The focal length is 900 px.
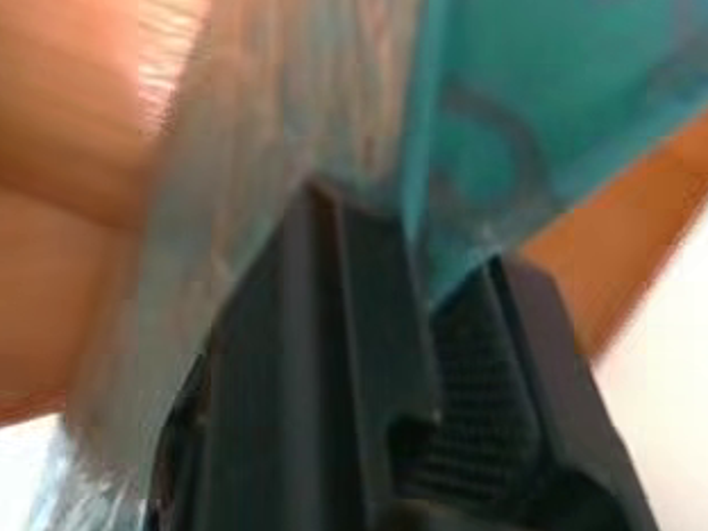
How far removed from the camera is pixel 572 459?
6.9cm

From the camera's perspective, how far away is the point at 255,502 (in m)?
0.065

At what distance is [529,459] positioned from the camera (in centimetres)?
7.0

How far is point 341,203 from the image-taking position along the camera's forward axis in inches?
3.02

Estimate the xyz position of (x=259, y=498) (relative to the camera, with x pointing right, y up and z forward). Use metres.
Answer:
(-0.007, -0.016, 0.065)

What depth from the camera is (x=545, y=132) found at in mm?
79

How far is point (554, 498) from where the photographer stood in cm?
7.0

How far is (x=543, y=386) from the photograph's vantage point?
0.073 m

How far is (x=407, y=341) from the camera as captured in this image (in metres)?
0.069

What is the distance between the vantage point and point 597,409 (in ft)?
0.243
